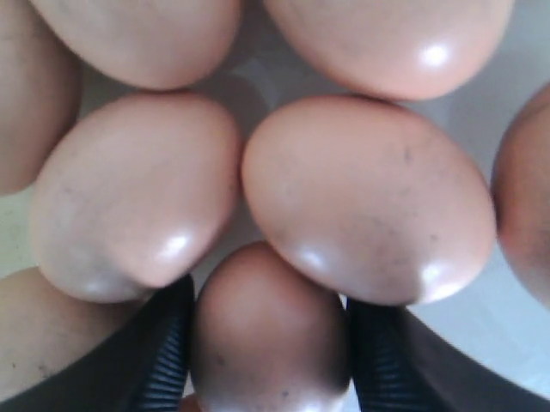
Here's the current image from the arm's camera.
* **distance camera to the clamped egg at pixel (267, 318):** 3.7 inches
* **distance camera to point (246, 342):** 3.6 inches
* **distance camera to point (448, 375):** 2.8 inches
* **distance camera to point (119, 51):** 3.2 inches
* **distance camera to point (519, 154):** 3.1 inches
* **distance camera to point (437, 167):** 3.2 inches
